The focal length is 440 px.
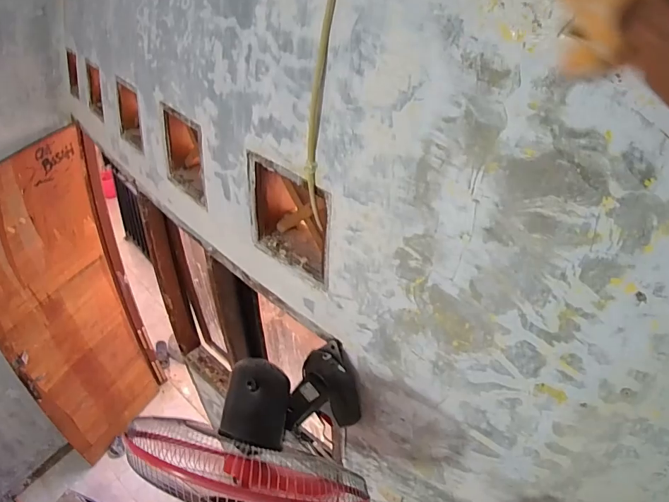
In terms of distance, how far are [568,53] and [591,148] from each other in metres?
0.10

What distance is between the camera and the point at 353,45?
491 mm

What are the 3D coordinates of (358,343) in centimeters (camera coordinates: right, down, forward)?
(3.9, 16.7, 78.2)

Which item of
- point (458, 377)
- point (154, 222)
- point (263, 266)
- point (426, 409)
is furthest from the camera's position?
point (154, 222)

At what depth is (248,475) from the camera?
653 millimetres

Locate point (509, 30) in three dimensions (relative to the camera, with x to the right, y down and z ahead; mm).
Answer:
(157, -214, 354)

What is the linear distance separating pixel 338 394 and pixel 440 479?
12.37 inches

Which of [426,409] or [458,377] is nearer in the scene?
[458,377]

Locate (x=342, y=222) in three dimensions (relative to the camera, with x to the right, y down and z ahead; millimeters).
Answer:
(11, -42, 655)

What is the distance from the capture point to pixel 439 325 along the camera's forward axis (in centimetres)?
61.5

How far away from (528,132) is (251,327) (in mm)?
1085

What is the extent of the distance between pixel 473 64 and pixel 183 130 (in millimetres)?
859

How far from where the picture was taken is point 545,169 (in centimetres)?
39.6

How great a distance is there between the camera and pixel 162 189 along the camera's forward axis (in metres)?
1.14

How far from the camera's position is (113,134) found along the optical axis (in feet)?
4.39

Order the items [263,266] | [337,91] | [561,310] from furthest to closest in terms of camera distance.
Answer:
1. [263,266]
2. [337,91]
3. [561,310]

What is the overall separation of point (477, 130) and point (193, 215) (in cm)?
80.2

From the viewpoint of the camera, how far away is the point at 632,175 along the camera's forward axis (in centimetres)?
33.3

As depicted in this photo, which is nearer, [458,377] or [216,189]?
[458,377]

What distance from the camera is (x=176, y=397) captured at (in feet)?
9.90

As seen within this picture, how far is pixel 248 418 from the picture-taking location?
2.200 feet

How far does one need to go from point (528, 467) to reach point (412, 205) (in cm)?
51.4

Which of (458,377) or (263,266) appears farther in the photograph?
(263,266)
